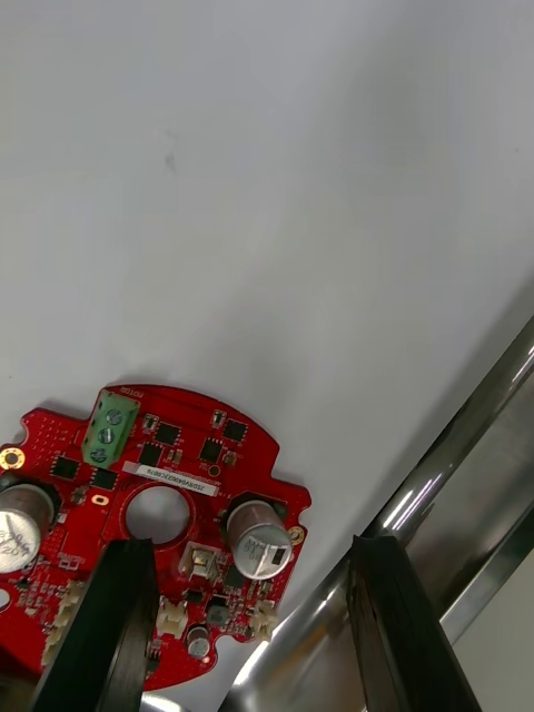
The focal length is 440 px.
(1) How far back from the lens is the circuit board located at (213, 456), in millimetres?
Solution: 125
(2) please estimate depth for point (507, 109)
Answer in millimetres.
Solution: 121
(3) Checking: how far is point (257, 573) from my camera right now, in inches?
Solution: 4.5
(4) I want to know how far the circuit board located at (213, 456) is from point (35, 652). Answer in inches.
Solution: 2.9
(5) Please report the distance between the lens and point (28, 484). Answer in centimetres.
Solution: 11.3
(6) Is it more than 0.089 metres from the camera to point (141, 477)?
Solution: yes
